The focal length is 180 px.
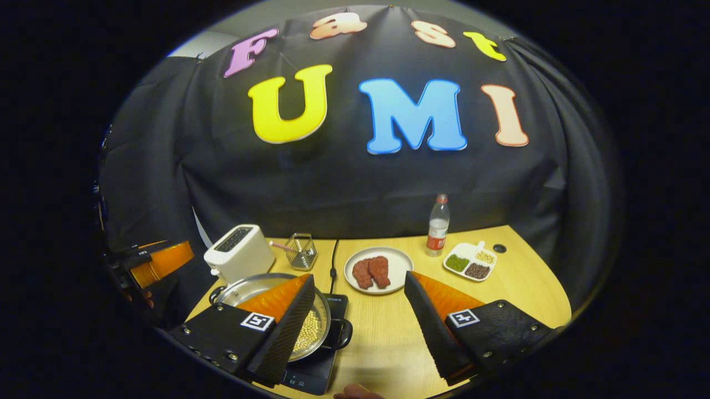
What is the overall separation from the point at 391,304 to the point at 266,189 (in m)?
0.59

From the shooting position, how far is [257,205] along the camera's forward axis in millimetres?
609

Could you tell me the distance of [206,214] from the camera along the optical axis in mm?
564

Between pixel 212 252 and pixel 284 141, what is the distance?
1.507 ft

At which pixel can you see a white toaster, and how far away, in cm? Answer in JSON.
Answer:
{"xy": [238, 252], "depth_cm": 37.8}

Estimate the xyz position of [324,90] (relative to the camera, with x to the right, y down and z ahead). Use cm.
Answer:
(-10.7, -43.3, 47.8)

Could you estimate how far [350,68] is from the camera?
0.45 m

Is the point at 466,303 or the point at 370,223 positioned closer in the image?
the point at 466,303

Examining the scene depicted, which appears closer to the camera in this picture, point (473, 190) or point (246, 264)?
point (246, 264)

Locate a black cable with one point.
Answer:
(334, 257)

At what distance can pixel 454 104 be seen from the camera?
45.5cm

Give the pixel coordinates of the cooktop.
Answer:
(319, 360)

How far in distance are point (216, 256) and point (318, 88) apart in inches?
25.94

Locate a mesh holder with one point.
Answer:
(302, 250)

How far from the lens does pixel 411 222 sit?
0.65 meters

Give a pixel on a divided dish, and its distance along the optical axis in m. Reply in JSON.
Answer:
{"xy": [470, 260], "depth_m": 0.445}

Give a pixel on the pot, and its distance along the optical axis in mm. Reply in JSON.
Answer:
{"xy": [247, 287], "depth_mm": 322}

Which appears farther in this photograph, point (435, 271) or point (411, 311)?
point (435, 271)

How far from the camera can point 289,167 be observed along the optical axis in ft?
1.94

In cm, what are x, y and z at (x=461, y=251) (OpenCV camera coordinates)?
(35.0, 18.1, 49.7)

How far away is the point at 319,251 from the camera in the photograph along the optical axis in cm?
62.5

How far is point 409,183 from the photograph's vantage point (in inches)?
23.34

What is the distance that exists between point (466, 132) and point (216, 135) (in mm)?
927
